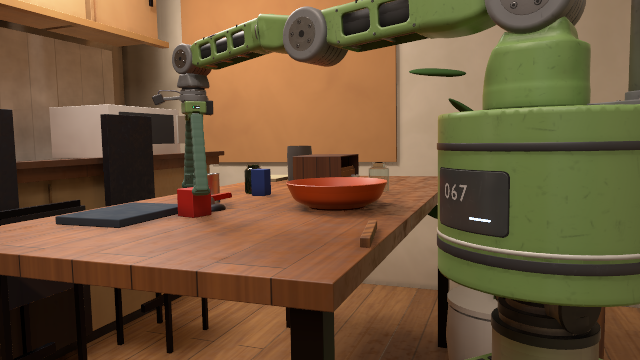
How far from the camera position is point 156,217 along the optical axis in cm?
118.6

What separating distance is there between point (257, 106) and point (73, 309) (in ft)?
6.094

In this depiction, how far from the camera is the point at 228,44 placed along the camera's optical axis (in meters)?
1.092

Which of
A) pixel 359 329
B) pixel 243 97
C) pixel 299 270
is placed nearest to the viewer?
pixel 299 270

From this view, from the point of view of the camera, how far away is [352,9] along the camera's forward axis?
0.888m

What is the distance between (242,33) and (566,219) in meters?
0.770

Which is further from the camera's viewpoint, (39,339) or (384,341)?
(384,341)

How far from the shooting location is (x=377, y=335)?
8.168ft

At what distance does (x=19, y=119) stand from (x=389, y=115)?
2.304 m

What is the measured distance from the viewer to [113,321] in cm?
262.0

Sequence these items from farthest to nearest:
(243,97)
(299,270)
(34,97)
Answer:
(243,97)
(34,97)
(299,270)

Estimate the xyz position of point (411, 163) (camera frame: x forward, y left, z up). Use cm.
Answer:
(319.9, -60.3, 10.9)

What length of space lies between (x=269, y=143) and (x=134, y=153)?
1181 mm

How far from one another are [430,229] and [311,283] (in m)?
2.660

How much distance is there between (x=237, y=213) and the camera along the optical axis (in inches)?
49.60

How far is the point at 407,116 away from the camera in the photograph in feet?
10.441

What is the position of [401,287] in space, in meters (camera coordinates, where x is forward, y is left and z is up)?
(3.282, -0.552, -0.727)

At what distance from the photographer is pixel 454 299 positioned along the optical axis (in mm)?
1880

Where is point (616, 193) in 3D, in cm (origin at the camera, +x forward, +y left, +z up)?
(61.2, -37.4, -1.7)

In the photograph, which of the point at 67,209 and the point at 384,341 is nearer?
the point at 67,209

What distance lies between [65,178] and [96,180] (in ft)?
0.817

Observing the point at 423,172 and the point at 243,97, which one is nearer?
the point at 423,172

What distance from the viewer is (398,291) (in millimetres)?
3198
